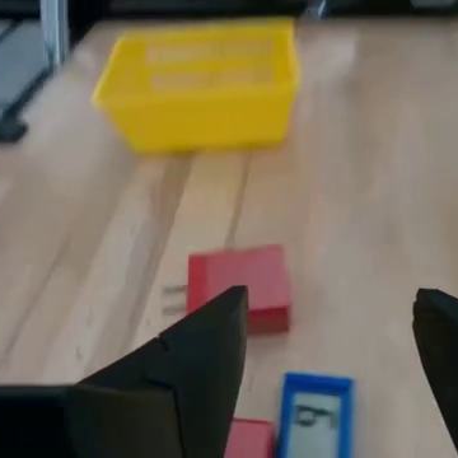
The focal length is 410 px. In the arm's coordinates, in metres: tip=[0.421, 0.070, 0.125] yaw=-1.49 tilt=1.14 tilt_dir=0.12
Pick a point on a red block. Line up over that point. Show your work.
Red block: pixel (252, 267)
Where the gripper would land: (329, 439)
Offset right in the image ≈ -0.038 m
Offset up in the image ≈ 0.083 m
Image right, in the arm's axes = (cos(yaw), sin(yaw)) = (cos(-1.49), sin(-1.49)) = (0.081, -0.997)
Image up, in the arm's axes = (-sin(yaw), cos(yaw)) = (0.997, 0.081)
Move = offset right · image right + offset up · image up = -0.038 · (0.081, -0.997) + 0.083 · (0.997, 0.081) = (0.080, 0.045) m
Target = tip + move = (0.421, 0.070) + (0.080, 0.045) = (0.501, 0.115) m
Length of the move = √(0.080² + 0.045²) = 0.092 m
Lined up already (within 0.02 m)? 0.092 ≥ 0.02, so no
